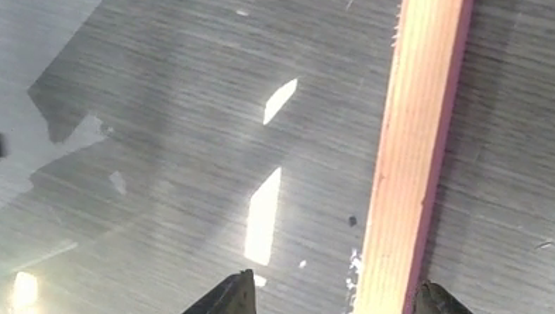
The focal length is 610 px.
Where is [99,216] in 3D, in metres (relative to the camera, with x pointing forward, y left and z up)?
(0.263, 0.074, -0.026)

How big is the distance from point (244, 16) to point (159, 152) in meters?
0.064

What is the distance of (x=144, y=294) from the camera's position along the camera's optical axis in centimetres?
26.3

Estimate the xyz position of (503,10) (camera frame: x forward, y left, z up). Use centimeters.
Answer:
(17.7, -6.6, 4.3)

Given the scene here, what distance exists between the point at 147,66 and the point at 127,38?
12 millimetres

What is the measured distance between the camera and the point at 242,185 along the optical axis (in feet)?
0.751

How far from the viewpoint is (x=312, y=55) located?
206mm

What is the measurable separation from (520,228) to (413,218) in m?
0.034

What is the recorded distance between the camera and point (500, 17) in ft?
0.583

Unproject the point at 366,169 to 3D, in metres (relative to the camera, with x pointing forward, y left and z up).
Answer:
(0.206, -0.031, -0.005)

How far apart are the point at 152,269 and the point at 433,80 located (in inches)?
5.63

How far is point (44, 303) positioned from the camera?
0.291 meters

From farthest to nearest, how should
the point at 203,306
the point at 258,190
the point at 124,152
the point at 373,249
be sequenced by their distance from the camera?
the point at 124,152 → the point at 258,190 → the point at 373,249 → the point at 203,306

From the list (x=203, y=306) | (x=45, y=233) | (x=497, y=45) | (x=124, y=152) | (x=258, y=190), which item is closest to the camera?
(x=203, y=306)

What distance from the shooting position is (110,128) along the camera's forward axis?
250mm

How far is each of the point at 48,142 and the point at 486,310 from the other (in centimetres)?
18.8

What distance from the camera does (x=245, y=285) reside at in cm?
14.0

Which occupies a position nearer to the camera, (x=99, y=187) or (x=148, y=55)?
(x=148, y=55)

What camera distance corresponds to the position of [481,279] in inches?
7.69

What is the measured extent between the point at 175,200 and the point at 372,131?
8.7 cm

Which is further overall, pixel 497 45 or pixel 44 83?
pixel 44 83

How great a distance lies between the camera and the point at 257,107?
21.9 centimetres
